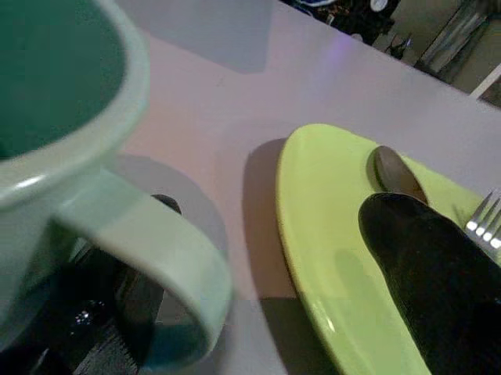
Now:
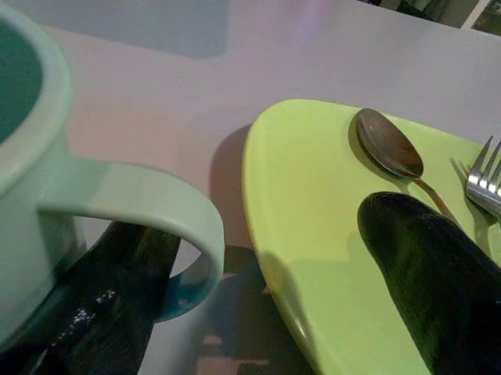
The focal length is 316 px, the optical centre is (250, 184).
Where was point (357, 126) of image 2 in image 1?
[375, 159]
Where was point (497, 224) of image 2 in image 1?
hidden
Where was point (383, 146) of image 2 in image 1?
[397, 182]
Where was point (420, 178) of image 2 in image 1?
hidden
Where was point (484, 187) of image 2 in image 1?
[479, 235]
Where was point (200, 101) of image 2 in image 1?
[237, 113]
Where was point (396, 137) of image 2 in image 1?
[408, 177]
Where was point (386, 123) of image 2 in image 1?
[400, 163]
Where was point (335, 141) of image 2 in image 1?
[355, 169]
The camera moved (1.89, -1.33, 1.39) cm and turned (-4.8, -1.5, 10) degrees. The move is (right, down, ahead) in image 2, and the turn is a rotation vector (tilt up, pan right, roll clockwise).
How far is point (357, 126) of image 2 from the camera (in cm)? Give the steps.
Same point in image 1: (375, 159)
Lens distortion: small
Corrected for the turn = (375, 159) rotated by (4.8, 1.5, -10) degrees = (378, 109)
Shift in x = 378 - 357 = 21 px
Pixels from centre = 378 - 250 = 128 px
Depth = (focal length * move right - pixels from centre * move ahead) / shift = (316 * 1.89 - 128 * 1.39) / 21 = (597.24 - 177.92) / 21 = 419.32 / 21 = 20.0 cm
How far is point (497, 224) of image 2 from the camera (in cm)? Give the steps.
Same point in image 1: hidden, so can't triangulate
Estimated depth ≈ 19.2 cm
